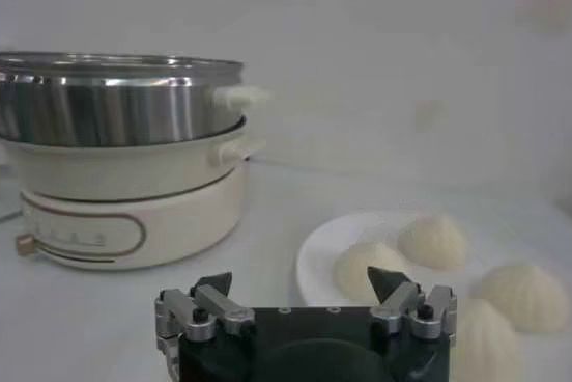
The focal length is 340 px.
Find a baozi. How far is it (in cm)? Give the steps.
Location: (433, 242)
Endpoints: (397, 242), (466, 242)
Size in pixels = 466 - 397 = 69 px
True size ≈ 8.6 cm
Depth = focal length × true size / size in pixels = 340 × 8.6 / 69 = 42.4 cm
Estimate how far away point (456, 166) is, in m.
0.66
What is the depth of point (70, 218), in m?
0.35
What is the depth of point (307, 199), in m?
0.60
